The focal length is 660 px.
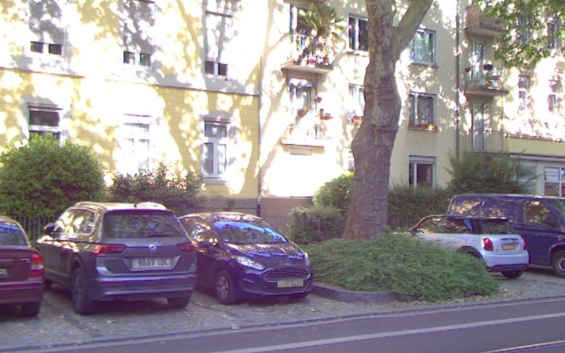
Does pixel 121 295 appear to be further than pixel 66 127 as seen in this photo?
No

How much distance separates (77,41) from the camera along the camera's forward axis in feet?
69.9

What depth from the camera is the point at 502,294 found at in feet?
41.1

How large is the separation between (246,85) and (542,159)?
18.1 metres

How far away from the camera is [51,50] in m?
24.1

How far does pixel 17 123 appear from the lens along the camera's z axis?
65.9 ft

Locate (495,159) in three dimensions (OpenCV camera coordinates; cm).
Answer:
(1035, -81, 3288)

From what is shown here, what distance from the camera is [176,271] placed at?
32.1 ft

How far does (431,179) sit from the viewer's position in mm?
30571

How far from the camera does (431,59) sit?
3070 cm

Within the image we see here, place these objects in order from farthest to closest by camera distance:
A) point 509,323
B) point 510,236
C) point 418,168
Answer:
point 418,168 > point 510,236 > point 509,323

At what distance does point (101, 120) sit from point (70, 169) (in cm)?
467

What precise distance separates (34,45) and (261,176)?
10.2 m

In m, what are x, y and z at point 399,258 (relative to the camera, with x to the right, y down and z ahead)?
(2.22, 1.51, 12.66)

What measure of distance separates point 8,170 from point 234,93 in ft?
32.6

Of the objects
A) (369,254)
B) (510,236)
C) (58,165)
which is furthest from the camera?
(58,165)

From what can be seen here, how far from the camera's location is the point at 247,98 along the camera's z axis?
2485 cm

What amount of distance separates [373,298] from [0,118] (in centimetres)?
1374

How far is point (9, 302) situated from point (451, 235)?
9.78m

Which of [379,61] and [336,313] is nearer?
[336,313]

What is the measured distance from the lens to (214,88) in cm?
2409

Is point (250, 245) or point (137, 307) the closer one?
point (137, 307)

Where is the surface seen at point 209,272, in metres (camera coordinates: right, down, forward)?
(-1.14, 1.43, 10.09)
